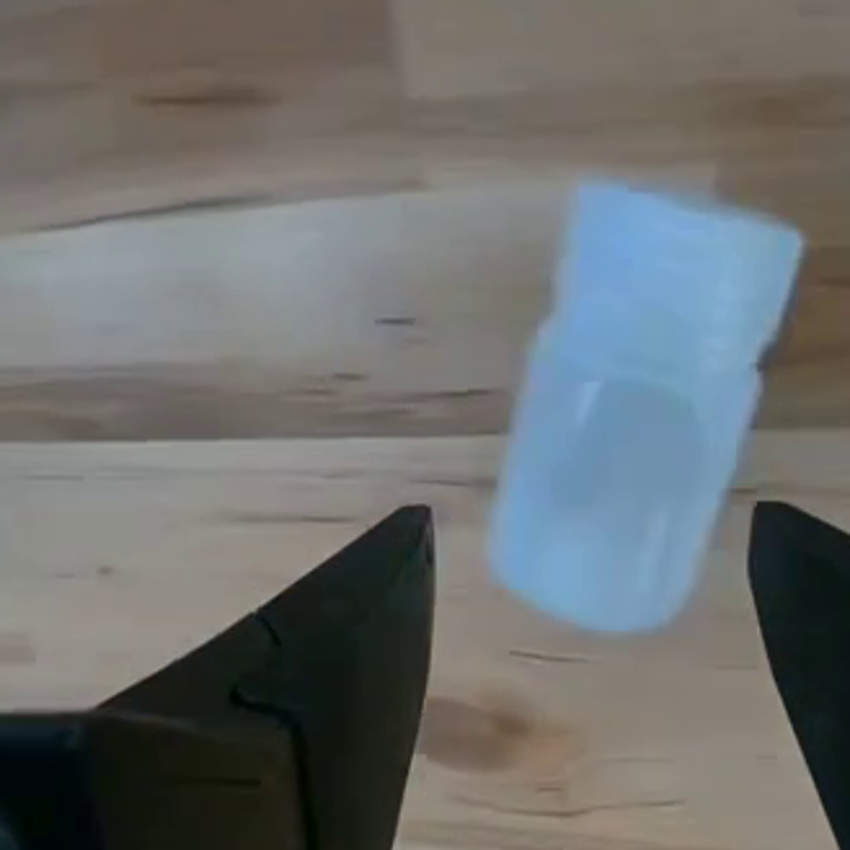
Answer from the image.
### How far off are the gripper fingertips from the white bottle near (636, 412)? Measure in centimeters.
around 1.8 centimetres

